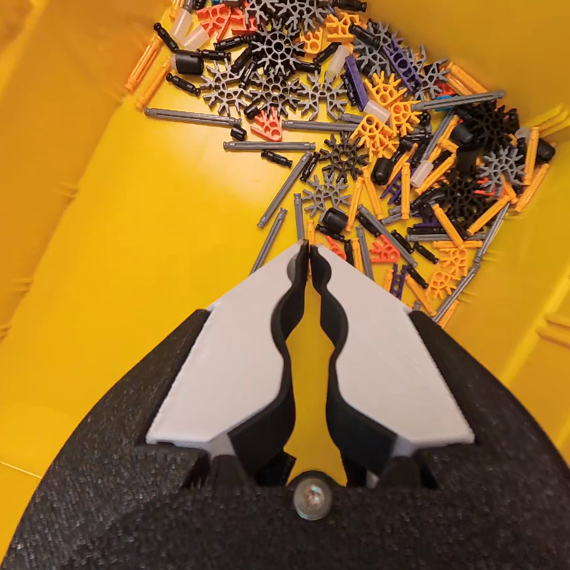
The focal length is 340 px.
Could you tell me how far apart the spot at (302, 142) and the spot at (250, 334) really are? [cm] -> 10.3 centimetres.
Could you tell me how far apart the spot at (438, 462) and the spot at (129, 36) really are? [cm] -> 17.6 centimetres.
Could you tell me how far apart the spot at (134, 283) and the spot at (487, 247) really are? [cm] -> 17.3 centimetres.
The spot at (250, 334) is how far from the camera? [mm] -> 90 millimetres.
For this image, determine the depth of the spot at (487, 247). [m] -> 0.162 metres.
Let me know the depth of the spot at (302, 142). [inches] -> 6.1 inches.
